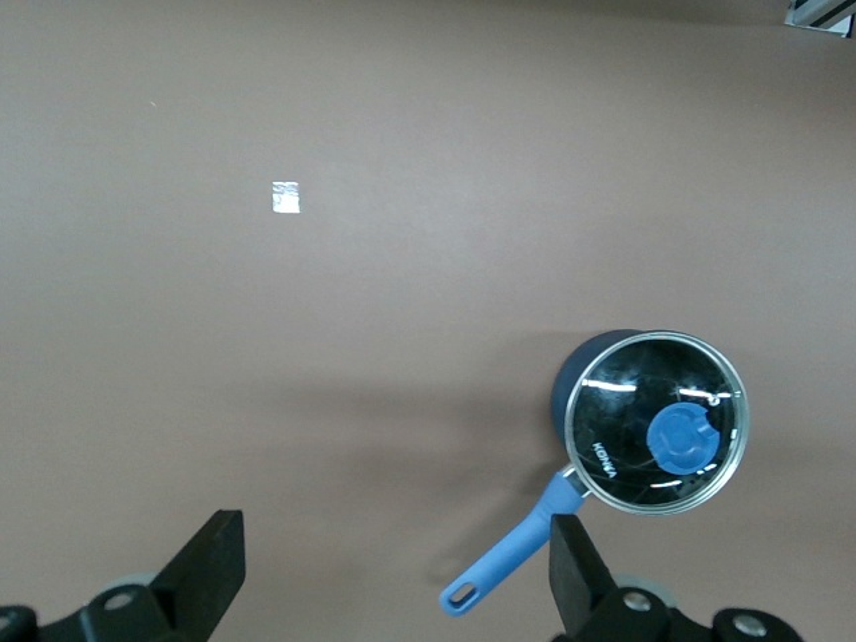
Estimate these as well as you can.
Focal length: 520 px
Confirm or deny: the blue knob is wider than 0.04 metres.
1) No
2) Yes
2)
Which has the larger distance to the camera, the blue knob or the small white scrap at pixel [286, 193]?
1) the small white scrap
2) the blue knob
1)
How far does the blue knob at pixel [682, 440] sit from the small white scrap at pixel [286, 193]?
1) 0.230 metres
2) 0.437 metres
3) 0.121 metres
4) 0.064 metres
2)
